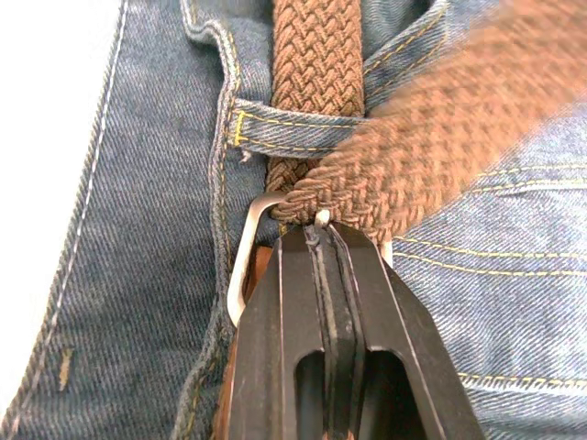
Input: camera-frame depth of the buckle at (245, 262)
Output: 3.6 in.
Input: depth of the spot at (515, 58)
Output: 3.3 in.
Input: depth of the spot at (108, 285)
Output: 3.8 in.
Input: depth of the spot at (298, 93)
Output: 4.2 in.
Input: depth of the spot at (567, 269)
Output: 4.7 in.
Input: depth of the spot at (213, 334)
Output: 3.6 in.
